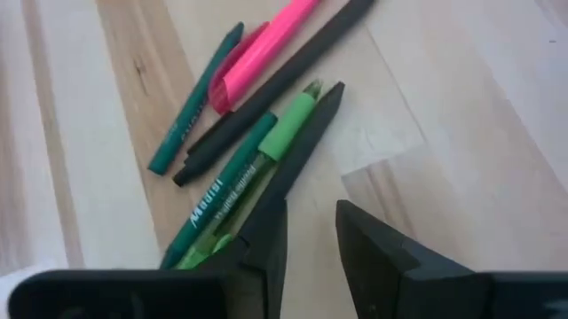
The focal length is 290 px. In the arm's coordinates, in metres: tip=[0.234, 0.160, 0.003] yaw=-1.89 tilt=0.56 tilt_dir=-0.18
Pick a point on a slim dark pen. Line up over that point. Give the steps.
Slim dark pen: pixel (224, 136)
Spot straight below the gripper: (312, 212)
Error right in the image ≈ -0.041 m
Error up in the image ≈ 0.035 m
Image right, in the arm's axes = (cos(yaw), sin(yaw)) = (cos(-1.89), sin(-1.89)) = (-0.314, -0.949)
Image up, in the arm's axes = (-sin(yaw), cos(yaw)) = (0.949, -0.314)
Move = error right × image right + error up × image up = -0.041 × (-0.314, -0.949) + 0.035 × (0.949, -0.314) = (0.046, 0.028) m
Target = tip + move = (0.234, 0.160) + (0.046, 0.028) = (0.280, 0.188) m
Length of the move = √(0.046² + 0.028²) = 0.054 m
Already lined up (within 0.02 m)? 0.054 ≥ 0.02, so no
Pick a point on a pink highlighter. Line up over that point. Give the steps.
Pink highlighter: pixel (249, 58)
Spot straight below the gripper: (312, 212)
Error right in the image ≈ -0.030 m
Error up in the image ≈ 0.073 m
Image right, in the arm's axes = (cos(yaw), sin(yaw)) = (cos(-1.89), sin(-1.89)) = (-0.314, -0.949)
Image up, in the arm's axes = (-sin(yaw), cos(yaw)) = (0.949, -0.314)
Move = error right × image right + error up × image up = -0.030 × (-0.314, -0.949) + 0.073 × (0.949, -0.314) = (0.079, 0.006) m
Target = tip + move = (0.234, 0.160) + (0.079, 0.006) = (0.313, 0.166) m
Length of the move = √(0.079² + 0.006²) = 0.079 m
Already lined up (within 0.02 m)? 0.079 ≥ 0.02, so no
